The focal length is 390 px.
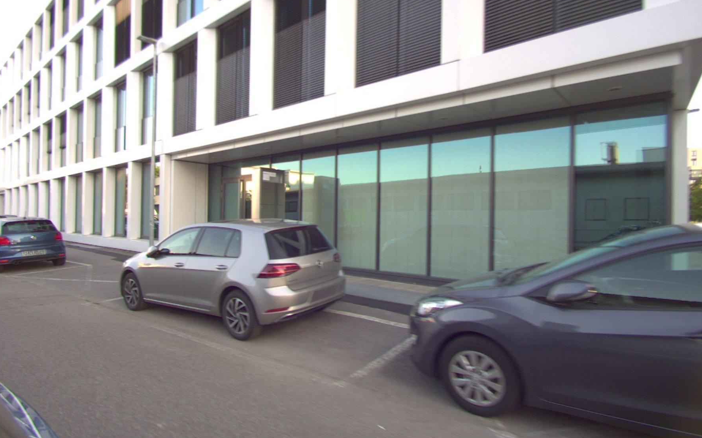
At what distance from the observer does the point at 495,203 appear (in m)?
7.54

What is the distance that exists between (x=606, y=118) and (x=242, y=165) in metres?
11.0

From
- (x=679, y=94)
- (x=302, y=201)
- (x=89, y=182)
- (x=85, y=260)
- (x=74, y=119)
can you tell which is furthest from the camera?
(x=74, y=119)

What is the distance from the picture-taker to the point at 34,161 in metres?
25.0

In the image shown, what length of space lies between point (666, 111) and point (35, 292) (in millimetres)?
11627

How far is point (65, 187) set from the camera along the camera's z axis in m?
21.9

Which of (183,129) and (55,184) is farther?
(55,184)

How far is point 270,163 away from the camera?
11.6m

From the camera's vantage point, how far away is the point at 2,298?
6869mm

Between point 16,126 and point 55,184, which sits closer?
point 55,184

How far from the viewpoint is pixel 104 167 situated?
53.7 ft

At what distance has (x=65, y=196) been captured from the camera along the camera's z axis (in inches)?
862

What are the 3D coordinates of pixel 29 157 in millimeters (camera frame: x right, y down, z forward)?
(-22587, -4227, 26890)

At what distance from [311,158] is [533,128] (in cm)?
646

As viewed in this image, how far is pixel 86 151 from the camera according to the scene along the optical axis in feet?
59.1

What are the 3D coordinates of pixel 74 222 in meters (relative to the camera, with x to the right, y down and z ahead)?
(-14.34, 0.20, 19.95)

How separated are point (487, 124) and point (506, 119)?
13.5 inches

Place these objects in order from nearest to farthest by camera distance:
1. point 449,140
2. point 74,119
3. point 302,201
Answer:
1. point 449,140
2. point 302,201
3. point 74,119

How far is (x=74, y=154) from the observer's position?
19.9 m

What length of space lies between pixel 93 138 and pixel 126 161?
4.91m

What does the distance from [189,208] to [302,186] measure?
493 centimetres

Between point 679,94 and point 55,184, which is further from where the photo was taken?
point 55,184

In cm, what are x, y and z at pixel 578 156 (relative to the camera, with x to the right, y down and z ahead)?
(377, -101, 666)
